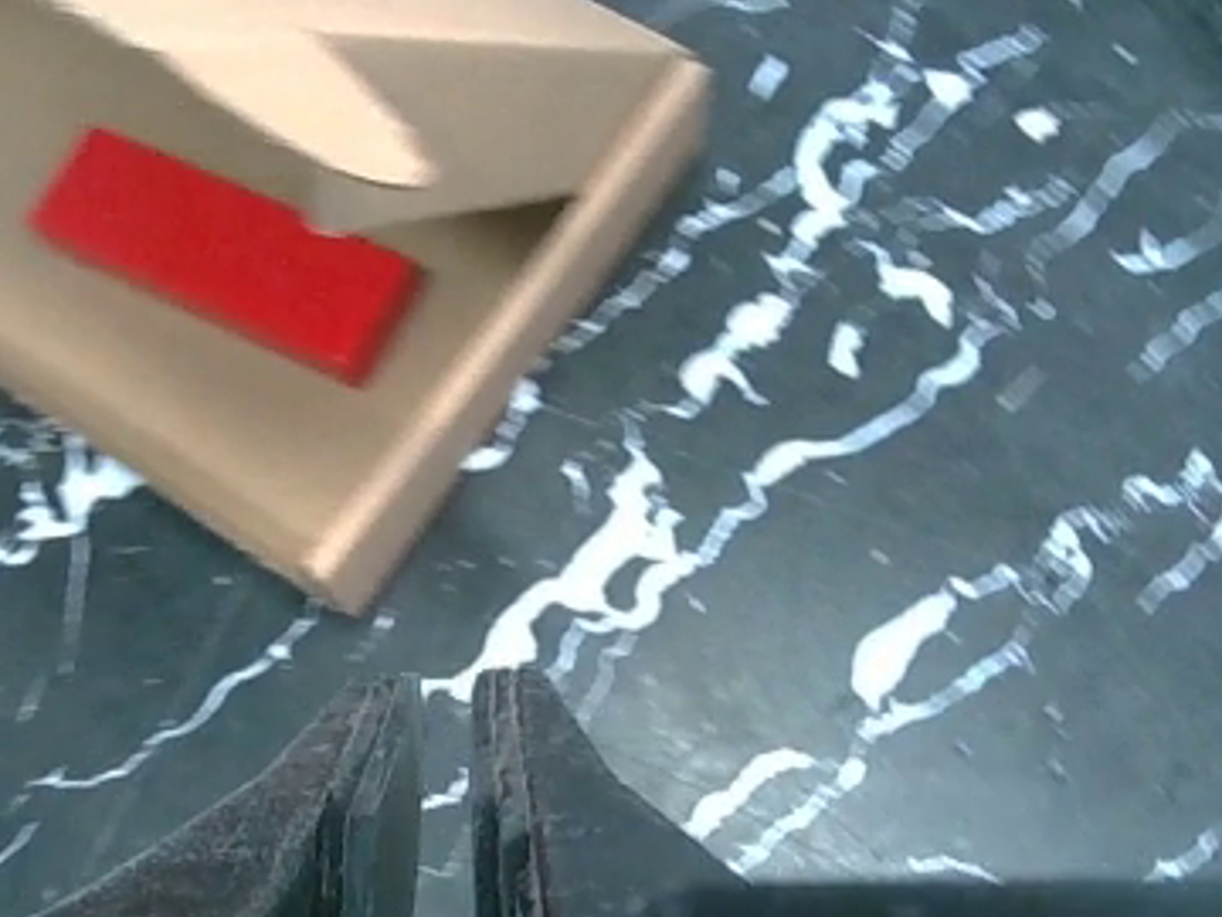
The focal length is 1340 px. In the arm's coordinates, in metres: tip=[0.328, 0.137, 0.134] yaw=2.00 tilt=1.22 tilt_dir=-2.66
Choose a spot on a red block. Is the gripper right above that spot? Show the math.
Red block: at (144, 215)
Where the gripper would land: (546, 833)
Error right in the image: about -0.086 m
Error up in the image: about 0.134 m
Image right, in the arm's axes = (cos(yaw), sin(yaw)) = (cos(2.00), sin(2.00)) = (-0.416, 0.909)
Image up, in the arm's axes = (-sin(yaw), cos(yaw)) = (-0.909, -0.416)
Move = error right * image right + error up * image up = -0.086 * (-0.416, 0.909) + 0.134 * (-0.909, -0.416) = (-0.086, -0.134) m
Target = tip + move = (0.328, 0.137) + (-0.086, -0.134) = (0.242, 0.003) m
Distance to move = sqrt((-0.086)^2 + (-0.134)^2) = 0.159 m
Lined up (within 0.02 m)? 0.159 >= 0.02, so no
